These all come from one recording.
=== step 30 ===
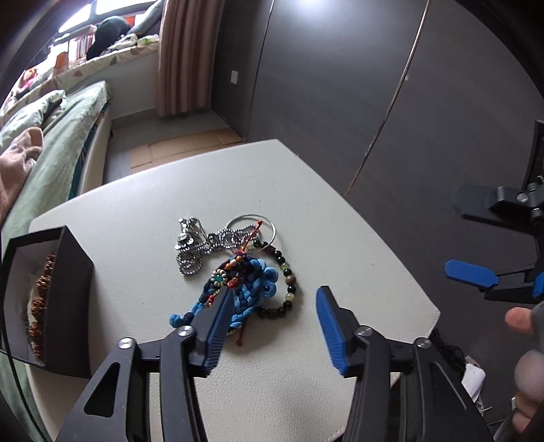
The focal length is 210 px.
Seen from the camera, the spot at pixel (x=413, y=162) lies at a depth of forty-three centimetres.
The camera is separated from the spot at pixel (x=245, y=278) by sixteen centimetres.
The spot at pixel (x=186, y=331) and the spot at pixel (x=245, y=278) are nine centimetres apart.
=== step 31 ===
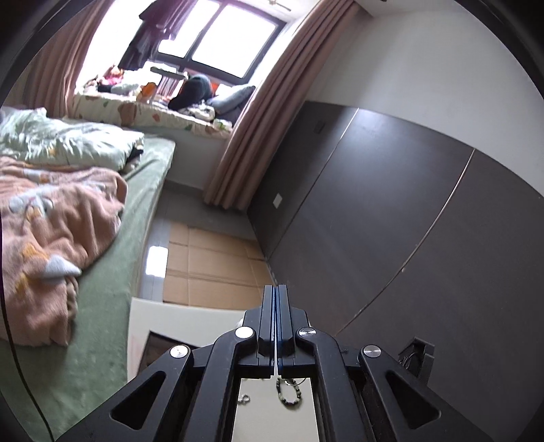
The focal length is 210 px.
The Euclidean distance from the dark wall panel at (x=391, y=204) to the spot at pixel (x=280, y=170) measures one hundred two centimetres.
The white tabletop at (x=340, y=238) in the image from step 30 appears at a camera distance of twenty-two centimetres.
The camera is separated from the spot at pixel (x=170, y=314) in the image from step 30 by fourteen centimetres.
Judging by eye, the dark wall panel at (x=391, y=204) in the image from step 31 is seventy-five centimetres from the camera.
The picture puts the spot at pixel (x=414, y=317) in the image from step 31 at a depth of fifty-six centimetres.
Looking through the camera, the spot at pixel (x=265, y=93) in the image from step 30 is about eighty-four centimetres away.
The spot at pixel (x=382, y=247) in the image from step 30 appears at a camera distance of twenty-two centimetres.
